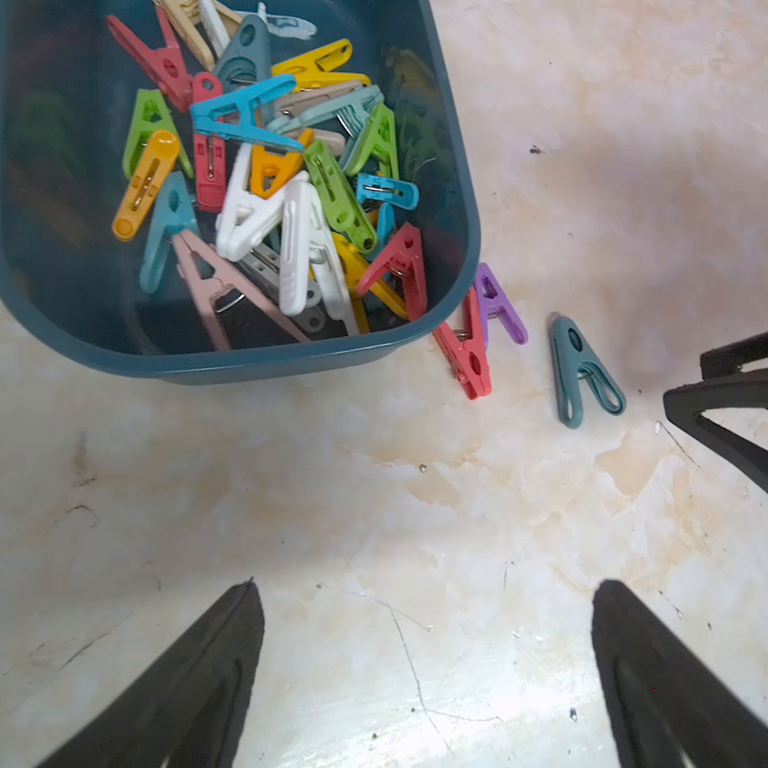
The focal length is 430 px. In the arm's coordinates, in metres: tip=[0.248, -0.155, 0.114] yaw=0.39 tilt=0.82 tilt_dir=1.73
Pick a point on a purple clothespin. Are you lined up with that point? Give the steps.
Purple clothespin: at (495, 302)
Spot straight below the gripper: (361, 570)
Error right in the picture ≈ 0.065 m
Error up in the picture ≈ 0.125 m
Picture right, in the arm's axes = (cos(yaw), sin(yaw)) = (cos(0.39), sin(0.39)) = (0.925, 0.380)
Picture up, in the arm's axes = (-sin(yaw), cos(yaw)) = (-0.380, 0.925)
Move = error right · picture right + error up · picture up = 0.065 · (0.925, 0.380) + 0.125 · (-0.380, 0.925) = (0.013, 0.140) m
Goal = tip + move = (0.248, -0.155) + (0.013, 0.140) = (0.261, -0.015) m
Distance to move = √(0.013² + 0.140²) = 0.141 m
Lined up (within 0.02 m)? 0.141 ≥ 0.02, so no
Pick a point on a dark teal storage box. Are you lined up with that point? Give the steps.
Dark teal storage box: at (64, 81)
Spot straight below the gripper: (361, 570)
Error right in the picture ≈ -0.134 m
Error up in the picture ≈ 0.177 m
Picture right, in the arm's axes = (cos(yaw), sin(yaw)) = (cos(0.39), sin(0.39)) = (0.925, 0.380)
Picture up, in the arm's axes = (-sin(yaw), cos(yaw)) = (-0.380, 0.925)
Move = error right · picture right + error up · picture up = -0.134 · (0.925, 0.380) + 0.177 · (-0.380, 0.925) = (-0.191, 0.113) m
Goal = tip + move = (0.248, -0.155) + (-0.191, 0.113) = (0.057, -0.042) m
Distance to move = √((-0.191)² + 0.113²) = 0.222 m
Lined up (within 0.02 m)? 0.222 ≥ 0.02, so no
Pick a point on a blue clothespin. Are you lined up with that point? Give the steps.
Blue clothespin: at (576, 363)
Spot straight below the gripper: (361, 570)
Error right in the picture ≈ 0.110 m
Error up in the picture ≈ 0.095 m
Picture right, in the arm's axes = (cos(yaw), sin(yaw)) = (cos(0.39), sin(0.39)) = (0.925, 0.380)
Picture up, in the arm's axes = (-sin(yaw), cos(yaw)) = (-0.380, 0.925)
Move = error right · picture right + error up · picture up = 0.110 · (0.925, 0.380) + 0.095 · (-0.380, 0.925) = (0.066, 0.130) m
Goal = tip + move = (0.248, -0.155) + (0.066, 0.130) = (0.314, -0.025) m
Distance to move = √(0.066² + 0.130²) = 0.146 m
Lined up (within 0.02 m)? 0.146 ≥ 0.02, so no
